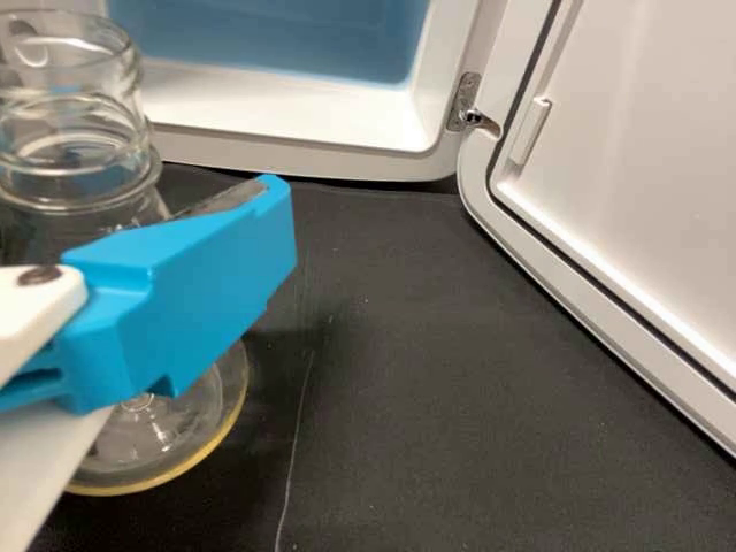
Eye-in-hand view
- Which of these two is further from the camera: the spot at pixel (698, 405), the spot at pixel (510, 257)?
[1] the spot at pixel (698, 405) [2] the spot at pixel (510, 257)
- 2
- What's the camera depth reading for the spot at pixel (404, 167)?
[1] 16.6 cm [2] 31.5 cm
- 2
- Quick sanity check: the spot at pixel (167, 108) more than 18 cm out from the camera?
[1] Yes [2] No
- 1
